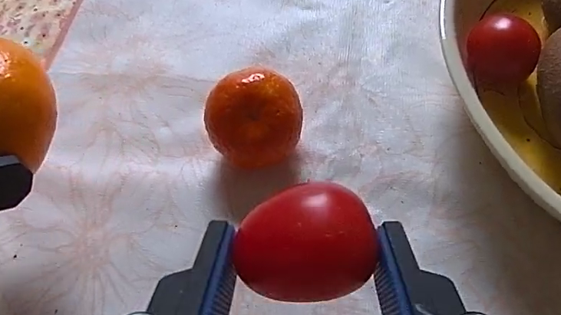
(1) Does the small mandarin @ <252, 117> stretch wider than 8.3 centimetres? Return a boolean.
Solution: false
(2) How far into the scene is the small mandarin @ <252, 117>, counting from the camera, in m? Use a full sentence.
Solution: The distance between the lens and the small mandarin @ <252, 117> is 0.173 metres.
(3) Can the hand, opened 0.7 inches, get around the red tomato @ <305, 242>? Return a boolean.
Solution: false
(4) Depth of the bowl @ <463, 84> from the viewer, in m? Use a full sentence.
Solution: Along the camera's viewing axis, the bowl @ <463, 84> is 0.166 metres out.
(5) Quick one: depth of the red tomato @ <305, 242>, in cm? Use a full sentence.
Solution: From where the picture was taken, the red tomato @ <305, 242> is about 10.2 centimetres away.
